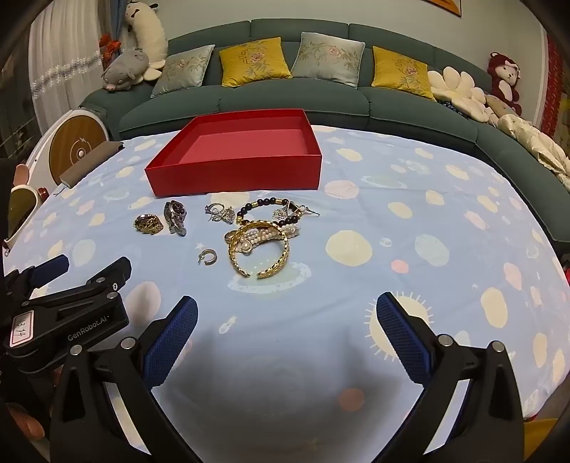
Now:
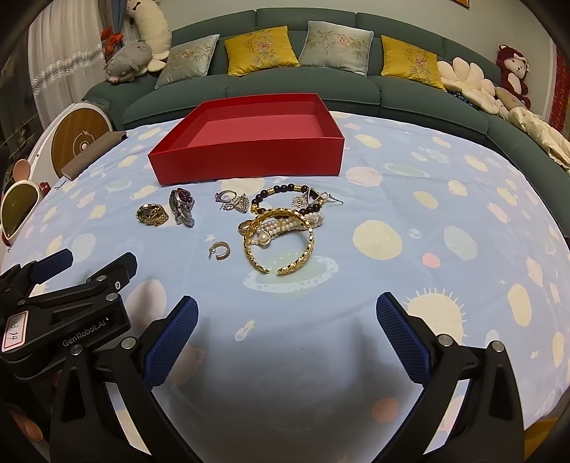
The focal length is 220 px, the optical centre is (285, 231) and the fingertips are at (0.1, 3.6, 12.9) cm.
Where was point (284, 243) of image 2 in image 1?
[263, 251]
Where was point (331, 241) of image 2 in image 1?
[306, 249]
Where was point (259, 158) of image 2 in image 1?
[244, 174]
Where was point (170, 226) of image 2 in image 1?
[164, 235]
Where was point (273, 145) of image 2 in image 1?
[258, 162]
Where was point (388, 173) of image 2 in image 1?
[366, 185]
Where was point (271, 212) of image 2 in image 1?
[253, 223]
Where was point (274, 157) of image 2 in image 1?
[258, 173]
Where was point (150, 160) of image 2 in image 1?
[146, 173]
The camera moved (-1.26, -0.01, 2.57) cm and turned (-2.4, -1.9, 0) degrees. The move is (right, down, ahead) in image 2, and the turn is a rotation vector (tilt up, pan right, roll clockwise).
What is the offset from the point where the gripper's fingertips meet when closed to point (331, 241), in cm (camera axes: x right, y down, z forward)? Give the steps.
Same point in image 1: (306, 249)
Lens distortion: small
Corrected for the turn = (306, 249) rotated by (2.4, 1.9, 0) degrees = (313, 240)
Parallax in x = 313 - 331 = -18 px
Pixels from centre = 313 - 285 = 28 px
Depth = (focal length × move right - pixels from centre × move ahead) / parallax = (220 × (-1.26) - 28 × 2.57) / (-18) = (-277.2 - 71.96) / (-18) = -349.16 / (-18) = 19.4 cm
Right of the camera = (x - centre x) × depth / focal length = (331 - 285) × 19.4 / 220 = 4.1 cm
Down from the camera = (y - centre y) × depth / focal length = (241 - 231) × 19.4 / 220 = 0.9 cm
From the fingertips = (right, down, depth) - fingertips = (4.1, 0.9, 19.4) - (0.1, 3.6, 12.9) = (4.0, -2.7, 6.5) cm
Would closing now pinch that exact spot? no
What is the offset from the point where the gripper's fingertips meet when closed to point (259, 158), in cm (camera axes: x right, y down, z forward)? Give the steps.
Same point in image 1: (244, 174)
Lens distortion: small
Corrected for the turn = (244, 174) rotated by (2.4, 1.9, 0) degrees = (251, 164)
Parallax in x = 251 - 259 = -8 px, too small to triangulate
Estimated depth ≈ 24.0 cm
Right of the camera ≈ -3.0 cm
Down from the camera ≈ -8.3 cm
From the fingertips = (right, down, depth) - fingertips = (-3.0, -8.3, 24.0) - (0.1, 3.6, 12.9) = (-3.1, -11.9, 11.1) cm
Would closing now pinch that exact spot? no
